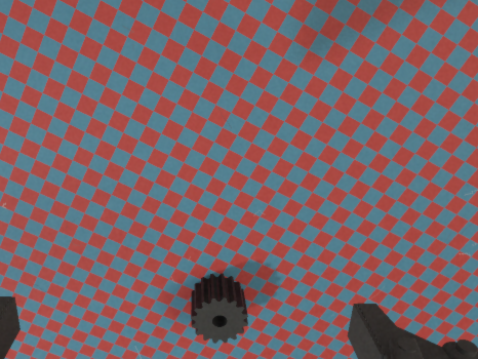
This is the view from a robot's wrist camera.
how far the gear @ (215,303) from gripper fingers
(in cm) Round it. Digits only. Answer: 12
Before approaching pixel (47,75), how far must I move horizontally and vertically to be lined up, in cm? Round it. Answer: left by 7, then up by 6
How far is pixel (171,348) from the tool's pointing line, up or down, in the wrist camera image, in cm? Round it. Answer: down by 12
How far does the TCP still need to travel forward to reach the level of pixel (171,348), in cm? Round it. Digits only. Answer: 12
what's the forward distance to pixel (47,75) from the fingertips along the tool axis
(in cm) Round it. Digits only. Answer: 11
